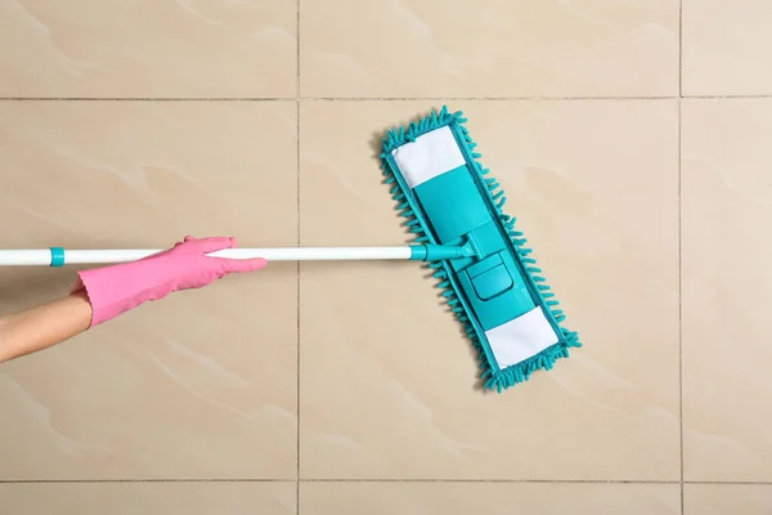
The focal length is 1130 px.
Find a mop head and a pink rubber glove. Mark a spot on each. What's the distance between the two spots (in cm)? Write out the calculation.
Mop head: at (494, 238), depth ~ 184.6 cm
Pink rubber glove: at (158, 276), depth ~ 156.0 cm
Gap in the image plane ~ 49.2 cm
Depth gap = 184.6 - 156.0 = 28.6 cm
Total distance = sqrt(gap in the image plane**2 + depth gap**2) = sqrt(49.2**2 + 28.6**2) = 56.9 cm
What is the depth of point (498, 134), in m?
1.873
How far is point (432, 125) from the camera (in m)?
1.848
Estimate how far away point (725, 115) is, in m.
1.872
